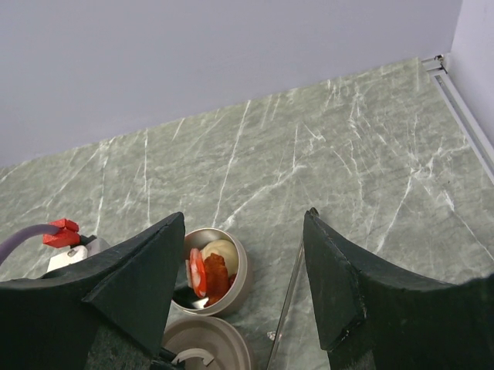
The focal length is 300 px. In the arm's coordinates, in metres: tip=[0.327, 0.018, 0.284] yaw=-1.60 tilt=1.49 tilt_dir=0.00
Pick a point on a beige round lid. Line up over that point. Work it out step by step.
Beige round lid: pixel (208, 343)
Spot straight below the gripper: (320, 323)
Gap right in the picture ≈ -0.117 m
Gap up in the picture ≈ -0.025 m
Picture right, in the arm's axes = (cos(yaw), sin(yaw)) = (cos(-1.60), sin(-1.60)) = (-0.029, -1.000)
Picture up, in the arm's axes = (-sin(yaw), cos(yaw)) = (1.000, -0.029)
Move = gap right * picture right + gap up * picture up = -0.117 * (-0.029, -1.000) + (-0.025) * (1.000, -0.029) = (-0.022, 0.118) m
New position = tip + move = (0.327, 0.018) + (-0.022, 0.118) = (0.305, 0.136) m
Length of the move = sqrt((-0.022)^2 + 0.118^2) = 0.120 m
Already lined up (within 0.02 m)? 0.120 >= 0.02, so no
